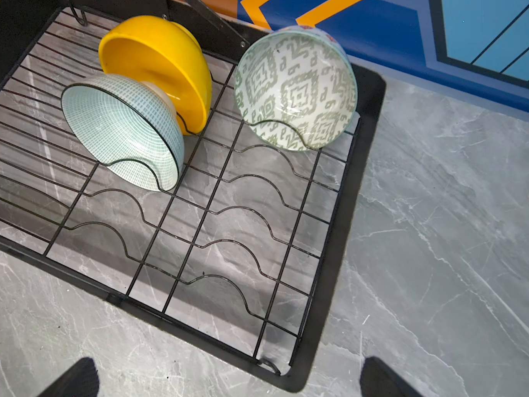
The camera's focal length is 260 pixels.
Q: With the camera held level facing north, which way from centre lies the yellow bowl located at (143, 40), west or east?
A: west
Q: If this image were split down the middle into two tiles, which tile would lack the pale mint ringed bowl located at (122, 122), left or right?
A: right
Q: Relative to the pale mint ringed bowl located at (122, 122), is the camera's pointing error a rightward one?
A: yes
